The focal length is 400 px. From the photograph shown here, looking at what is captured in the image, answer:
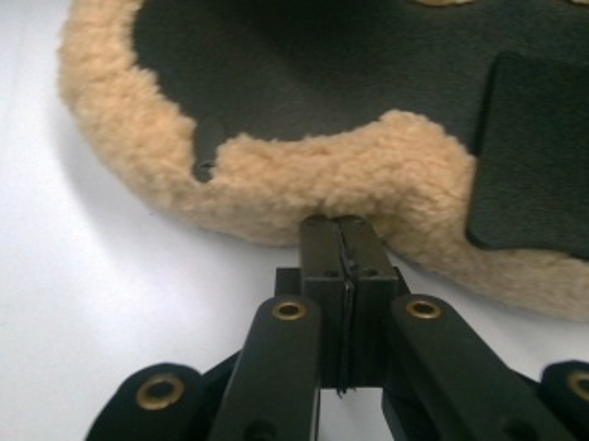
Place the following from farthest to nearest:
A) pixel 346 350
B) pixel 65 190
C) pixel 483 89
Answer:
pixel 65 190 > pixel 483 89 > pixel 346 350

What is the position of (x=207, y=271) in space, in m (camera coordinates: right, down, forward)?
(-0.025, 0.014, 0.114)

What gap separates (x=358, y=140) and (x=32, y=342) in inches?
3.84

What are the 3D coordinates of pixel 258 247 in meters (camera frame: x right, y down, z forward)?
(-0.010, 0.007, 0.107)

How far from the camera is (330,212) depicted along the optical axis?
0.093 m

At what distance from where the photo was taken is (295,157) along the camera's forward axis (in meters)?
0.091

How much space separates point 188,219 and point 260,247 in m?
0.023

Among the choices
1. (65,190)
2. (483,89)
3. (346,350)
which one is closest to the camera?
(346,350)

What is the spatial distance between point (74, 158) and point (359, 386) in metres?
0.111

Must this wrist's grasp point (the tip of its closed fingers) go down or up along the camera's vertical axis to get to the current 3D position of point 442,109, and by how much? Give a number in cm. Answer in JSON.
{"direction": "up", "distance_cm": 3.4}

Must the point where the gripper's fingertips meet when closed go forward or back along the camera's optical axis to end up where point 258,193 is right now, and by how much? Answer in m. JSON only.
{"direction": "back", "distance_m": 0.023}

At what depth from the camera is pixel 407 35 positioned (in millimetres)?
114

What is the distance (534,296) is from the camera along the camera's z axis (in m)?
0.105

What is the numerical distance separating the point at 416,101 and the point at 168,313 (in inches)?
3.34

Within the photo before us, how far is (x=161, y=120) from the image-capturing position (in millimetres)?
102

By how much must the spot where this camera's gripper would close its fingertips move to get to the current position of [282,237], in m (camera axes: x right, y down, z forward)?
(-0.012, -0.002, -0.014)

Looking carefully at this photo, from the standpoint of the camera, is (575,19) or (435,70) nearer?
(435,70)

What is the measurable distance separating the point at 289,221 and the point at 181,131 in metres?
0.037

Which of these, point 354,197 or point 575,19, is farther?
point 575,19

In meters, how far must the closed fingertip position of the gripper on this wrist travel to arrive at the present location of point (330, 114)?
0.037

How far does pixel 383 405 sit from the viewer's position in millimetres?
73

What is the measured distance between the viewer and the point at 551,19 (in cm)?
13.1

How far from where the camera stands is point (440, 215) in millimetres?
86

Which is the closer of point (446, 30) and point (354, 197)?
point (354, 197)

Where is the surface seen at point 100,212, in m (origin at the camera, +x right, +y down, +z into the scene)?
(-0.059, -0.003, 0.121)

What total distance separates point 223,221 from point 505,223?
0.067 metres

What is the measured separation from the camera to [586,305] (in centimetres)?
10.3
